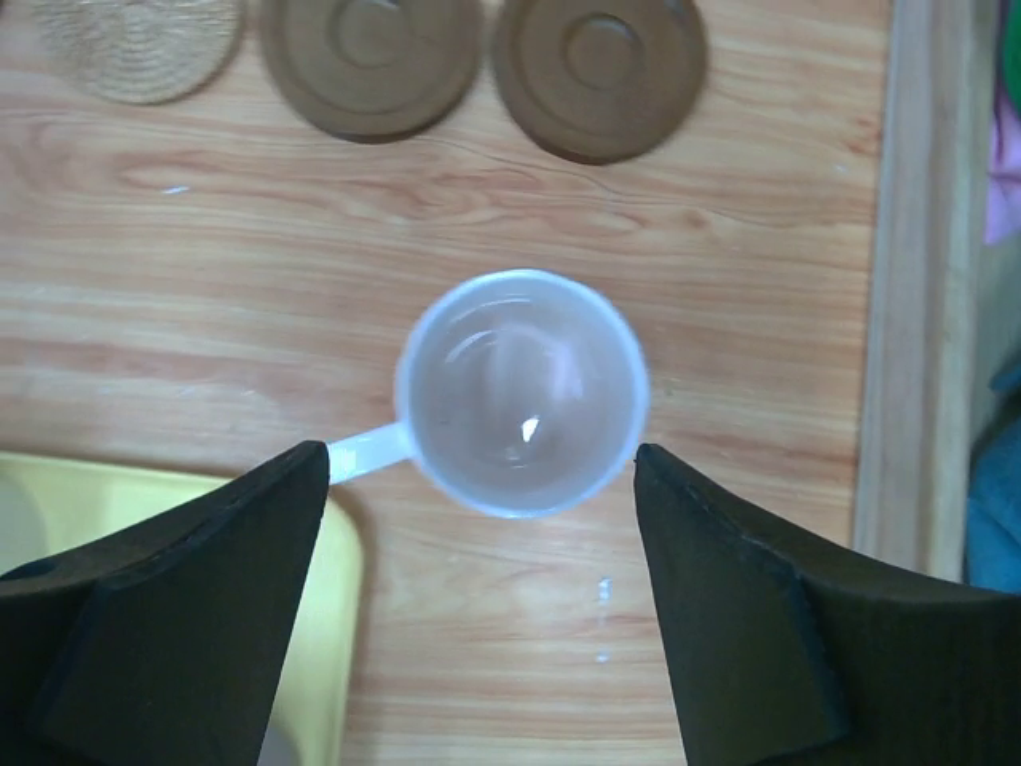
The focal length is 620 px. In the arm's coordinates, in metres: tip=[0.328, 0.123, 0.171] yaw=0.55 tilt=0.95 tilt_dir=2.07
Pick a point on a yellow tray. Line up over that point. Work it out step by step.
Yellow tray: pixel (58, 503)
Going straight down, the gripper lands at: (468, 445)
Offset right in the picture: about -0.192 m
Offset up in the picture: about -0.029 m
Picture right, in the arm's axes = (cos(yaw), sin(yaw)) = (cos(0.55), sin(0.55)) = (0.853, 0.523)
Picture up, in the arm's axes = (-sin(yaw), cos(yaw)) = (-0.523, 0.853)
Move = offset right * picture right + offset up * picture up = -0.192 * (0.853, 0.523) + (-0.029) * (-0.523, 0.853) = (-0.149, -0.125) m
Goal = tip + move = (0.328, 0.123) + (-0.149, -0.125) = (0.179, -0.002) m
Length of the move = sqrt((-0.149)^2 + (-0.125)^2) = 0.194 m
Lined up before the move (within 0.02 m)? 0.194 >= 0.02, so no
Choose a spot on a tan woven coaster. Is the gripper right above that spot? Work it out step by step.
Tan woven coaster: pixel (133, 51)
Going straight down, the gripper lands at: (468, 445)
Offset right in the picture: about -0.165 m
Offset up in the picture: about 0.189 m
Picture right, in the arm's axes = (cos(yaw), sin(yaw)) = (cos(0.55), sin(0.55)) = (0.853, 0.523)
Picture up, in the arm's axes = (-sin(yaw), cos(yaw)) = (-0.523, 0.853)
Move = offset right * picture right + offset up * picture up = -0.165 * (0.853, 0.523) + 0.189 * (-0.523, 0.853) = (-0.240, 0.075) m
Goal = tip + move = (0.328, 0.123) + (-0.240, 0.075) = (0.088, 0.198) m
Length of the move = sqrt((-0.240)^2 + 0.075^2) = 0.251 m
Lined up (within 0.02 m)? 0.251 >= 0.02, so no
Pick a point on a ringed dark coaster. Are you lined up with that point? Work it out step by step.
Ringed dark coaster: pixel (600, 78)
Going straight down, the gripper lands at: (468, 445)
Offset right in the picture: about 0.064 m
Offset up in the picture: about 0.183 m
Picture right, in the arm's axes = (cos(yaw), sin(yaw)) = (cos(0.55), sin(0.55)) = (0.853, 0.523)
Picture up, in the arm's axes = (-sin(yaw), cos(yaw)) = (-0.523, 0.853)
Move = offset right * picture right + offset up * picture up = 0.064 * (0.853, 0.523) + 0.183 * (-0.523, 0.853) = (-0.041, 0.190) m
Goal = tip + move = (0.328, 0.123) + (-0.041, 0.190) = (0.287, 0.313) m
Length of the move = sqrt((-0.041)^2 + 0.190^2) = 0.194 m
Lined up (within 0.02 m)? 0.194 >= 0.02, so no
